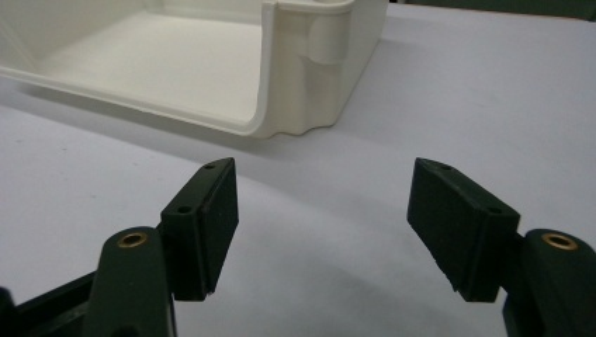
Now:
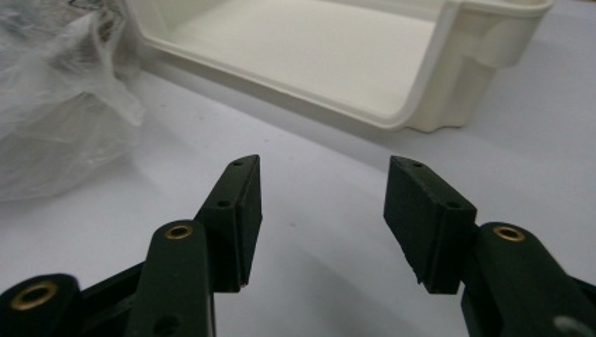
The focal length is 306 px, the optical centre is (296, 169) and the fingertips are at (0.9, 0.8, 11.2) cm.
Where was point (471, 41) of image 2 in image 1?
[301, 41]
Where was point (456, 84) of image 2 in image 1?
[305, 85]
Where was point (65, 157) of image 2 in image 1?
out of view
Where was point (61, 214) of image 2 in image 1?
out of view
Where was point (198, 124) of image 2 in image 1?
[60, 156]
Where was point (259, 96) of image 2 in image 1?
[132, 119]
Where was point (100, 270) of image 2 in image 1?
out of view
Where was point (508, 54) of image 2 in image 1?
[332, 49]
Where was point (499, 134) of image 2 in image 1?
[367, 129]
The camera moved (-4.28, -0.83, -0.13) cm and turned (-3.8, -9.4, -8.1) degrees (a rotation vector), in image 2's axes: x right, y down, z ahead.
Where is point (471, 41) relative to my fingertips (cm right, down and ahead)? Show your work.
Same point in image 1: (301, 41)
Lens distortion: small
With the camera's turn undone = (301, 41) rotated by (3.8, 9.4, 8.1) degrees = (373, 19)
Disparity in x = 373 − 471 = -98 px
Pixels from centre = 373 − 296 = 77 px
Depth = (focal length × move right − pixels from centre × move ahead) / disparity = (306 × (-4.28) − 77 × (-0.13)) / (-98) = (-1309.68 − (-10.01)) / (-98) = -1299.67 / (-98) = 13.3 cm
Right of the camera = (x − centre x) × depth / focal length = (471 − 296) × 13.3 / 306 = 7.6 cm
Down from the camera = (y − centre y) × depth / focal length = (41 − 169) × 13.3 / 306 = -5.6 cm
Offset = (right, down, depth) − fingertips = (7.6, -5.6, 13.3) − (0.9, 0.8, 11.2) = (6.7, -6.4, 2.1) cm
Would the fingertips close on that exact spot? no
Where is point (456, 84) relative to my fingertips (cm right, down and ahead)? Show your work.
Same point in image 1: (305, 85)
Lens distortion: small
With the camera's turn undone = (305, 85) rotated by (3.8, 9.4, 8.1) degrees = (370, 66)
Disparity in x = 370 − 456 = -86 px
Pixels from centre = 370 − 296 = 74 px
Depth = (focal length × move right − pixels from centre × move ahead) / disparity = (306 × (-4.28) − 74 × (-0.13)) / (-86) = (-1309.68 − (-9.62)) / (-86) = -1300.06 / (-86) = 15.1 cm
Right of the camera = (x − centre x) × depth / focal length = (456 − 296) × 15.1 / 306 = 7.9 cm
Down from the camera = (y − centre y) × depth / focal length = (84 − 169) × 15.1 / 306 = -4.2 cm
Offset = (right, down, depth) − fingertips = (7.9, -4.2, 15.1) − (0.9, 0.8, 11.2) = (7.0, -5.0, 3.9) cm
Would the fingertips close on that exact spot? no
